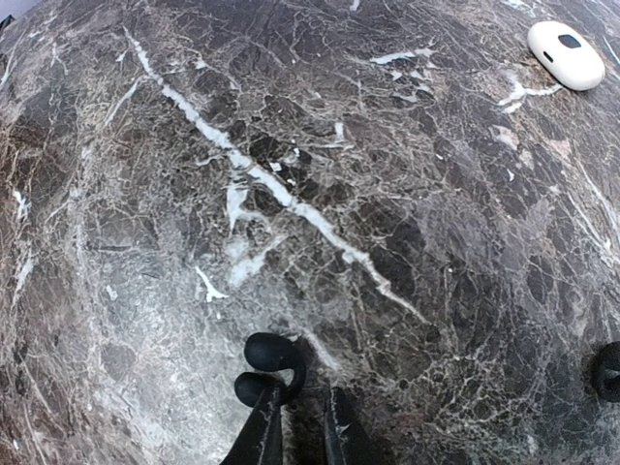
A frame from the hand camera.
The distance between the lens and the surface at x=214, y=240 is 129 mm.
Along the camera's viewing axis, the surface at x=409, y=345 is 108 mm out.
The depth of the surface at x=347, y=423 is 71 mm.
The camera is separated from the surface at x=264, y=226 by 129 mm.
From the lens, the surface at x=154, y=298 is about 122 mm away.
In this image, the depth of the surface at x=60, y=357 is roughly 115 mm.
